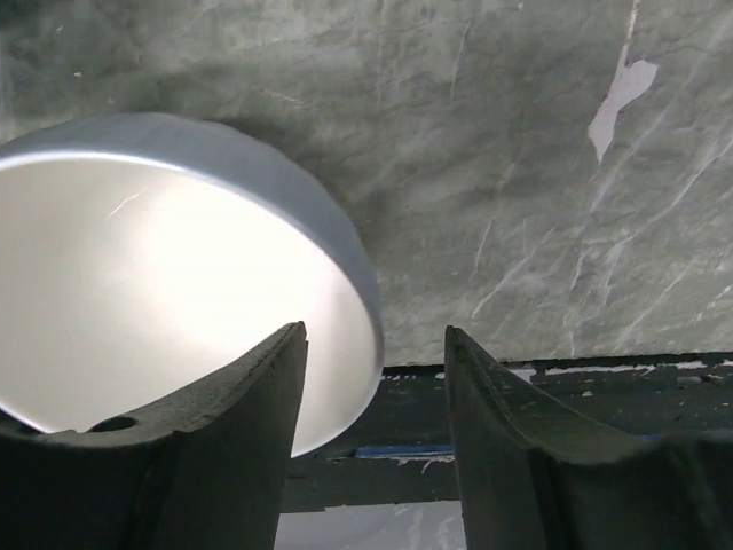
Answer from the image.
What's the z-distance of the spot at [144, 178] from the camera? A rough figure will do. 16 cm
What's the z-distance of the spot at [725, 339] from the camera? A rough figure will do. 22 cm
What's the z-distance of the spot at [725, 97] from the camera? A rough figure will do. 15 cm
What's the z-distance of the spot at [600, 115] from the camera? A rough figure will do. 16 cm
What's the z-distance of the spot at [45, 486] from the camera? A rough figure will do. 4 cm
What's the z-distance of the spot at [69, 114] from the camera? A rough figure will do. 16 cm
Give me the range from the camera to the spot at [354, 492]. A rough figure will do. 30 cm
